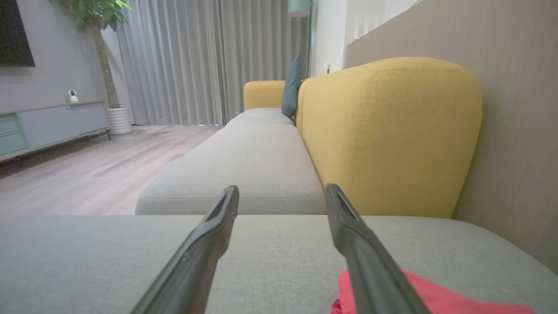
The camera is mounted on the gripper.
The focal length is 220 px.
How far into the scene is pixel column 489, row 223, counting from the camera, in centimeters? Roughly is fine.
About 47cm.
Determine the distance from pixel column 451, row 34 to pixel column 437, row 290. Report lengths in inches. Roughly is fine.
About 27in.
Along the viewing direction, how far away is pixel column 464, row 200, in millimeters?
About 534mm.
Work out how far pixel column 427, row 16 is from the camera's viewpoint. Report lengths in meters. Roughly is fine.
About 0.67m.
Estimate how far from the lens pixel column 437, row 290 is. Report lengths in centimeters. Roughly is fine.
About 23cm.
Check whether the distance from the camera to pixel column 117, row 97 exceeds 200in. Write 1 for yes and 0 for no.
0
